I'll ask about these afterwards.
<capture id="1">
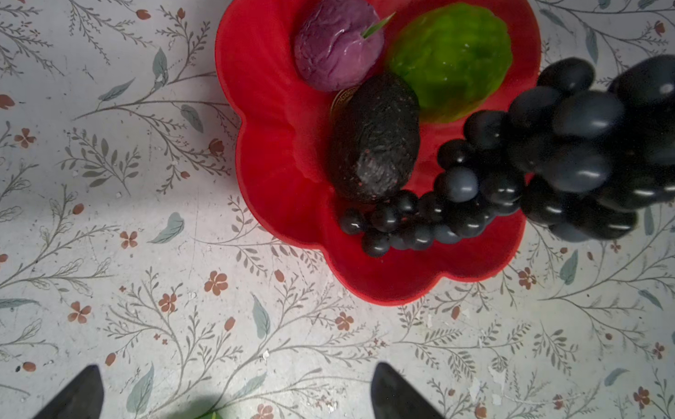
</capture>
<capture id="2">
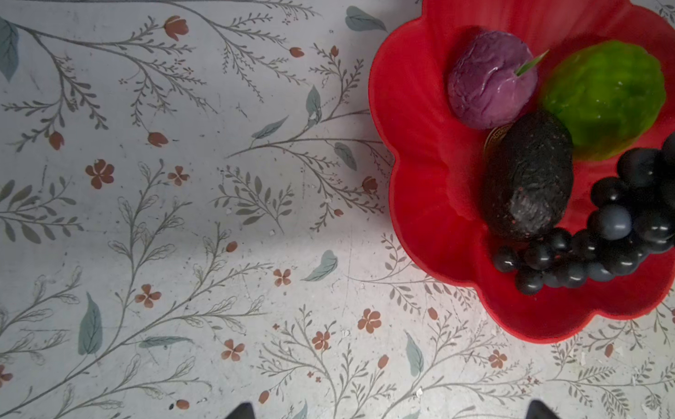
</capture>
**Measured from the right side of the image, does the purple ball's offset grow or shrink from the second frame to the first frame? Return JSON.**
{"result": "grow"}

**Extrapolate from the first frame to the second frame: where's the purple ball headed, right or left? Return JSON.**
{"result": "right"}

